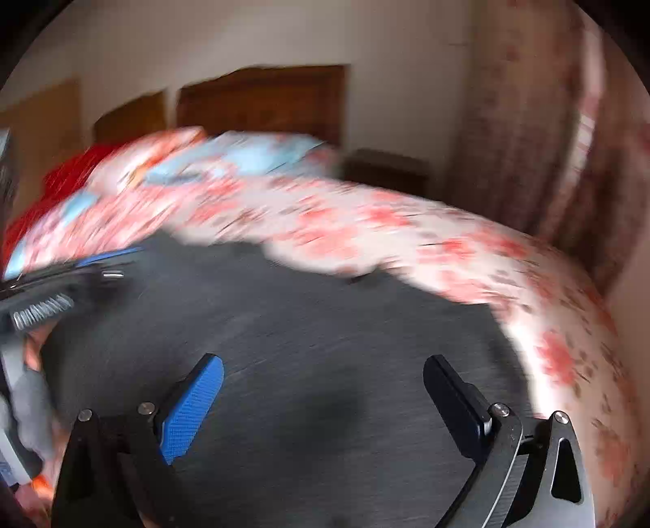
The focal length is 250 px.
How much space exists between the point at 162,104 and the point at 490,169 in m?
2.61

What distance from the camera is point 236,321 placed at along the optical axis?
0.17 m

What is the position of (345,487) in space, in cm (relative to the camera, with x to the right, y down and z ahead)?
(1.1, 10.5, 9.6)

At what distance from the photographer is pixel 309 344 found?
0.16 meters

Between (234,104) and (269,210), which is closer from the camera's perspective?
(269,210)

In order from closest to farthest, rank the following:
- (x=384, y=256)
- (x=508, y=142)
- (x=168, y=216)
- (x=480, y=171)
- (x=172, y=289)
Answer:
(x=172, y=289) → (x=384, y=256) → (x=168, y=216) → (x=508, y=142) → (x=480, y=171)

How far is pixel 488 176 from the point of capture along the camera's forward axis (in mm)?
737

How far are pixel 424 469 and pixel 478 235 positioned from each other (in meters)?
0.35

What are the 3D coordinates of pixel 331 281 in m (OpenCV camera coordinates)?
(0.007, -0.001, 0.224)

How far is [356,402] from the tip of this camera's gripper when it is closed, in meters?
0.04

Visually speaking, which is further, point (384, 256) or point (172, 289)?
point (384, 256)

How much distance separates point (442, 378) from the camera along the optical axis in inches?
3.53

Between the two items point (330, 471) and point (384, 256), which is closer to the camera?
point (330, 471)

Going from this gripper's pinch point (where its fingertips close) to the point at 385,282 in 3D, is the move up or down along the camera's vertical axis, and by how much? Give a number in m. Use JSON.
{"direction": "up", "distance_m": 0.036}

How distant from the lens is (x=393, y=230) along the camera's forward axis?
0.33 metres

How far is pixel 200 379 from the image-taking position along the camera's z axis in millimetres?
87

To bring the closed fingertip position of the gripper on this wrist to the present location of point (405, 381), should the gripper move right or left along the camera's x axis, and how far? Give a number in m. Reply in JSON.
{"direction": "right", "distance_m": 0.050}

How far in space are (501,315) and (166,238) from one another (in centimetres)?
38.8

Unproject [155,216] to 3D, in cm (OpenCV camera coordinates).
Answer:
(-28.5, -11.1, 34.2)

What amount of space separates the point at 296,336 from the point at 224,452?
0.09 m

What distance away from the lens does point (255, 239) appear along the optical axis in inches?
11.71

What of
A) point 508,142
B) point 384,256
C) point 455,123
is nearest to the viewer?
point 384,256

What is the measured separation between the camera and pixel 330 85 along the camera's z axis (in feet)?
4.06

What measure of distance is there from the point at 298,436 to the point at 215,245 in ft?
0.71

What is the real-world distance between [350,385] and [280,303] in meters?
0.09

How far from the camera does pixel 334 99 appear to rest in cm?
129.3

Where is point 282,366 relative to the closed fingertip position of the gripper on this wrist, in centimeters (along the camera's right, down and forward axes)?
(-2.7, 1.7, 2.0)
